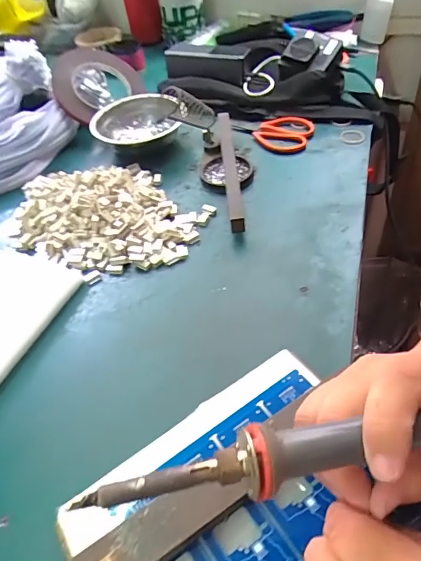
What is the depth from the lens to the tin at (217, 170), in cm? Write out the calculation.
Opposite edges: (200, 172), (254, 172)
Real size across the line of sight ≈ 6.6 cm
Apparent size = 254 - 200 = 54 px
Focal length ≈ 410 px
Depth = focal length × real size / apparent size = 410 × 6.6 / 54 = 50.1 cm
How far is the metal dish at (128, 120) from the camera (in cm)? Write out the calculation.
Opposite edges: (88, 126), (178, 104)
Real size across the line of sight ≈ 12.7 cm
Apparent size = √((178 - 88)² + (126 - 104)²) = 93 px
Depth = focal length × real size / apparent size = 410 × 12.7 / 93 = 56.0 cm
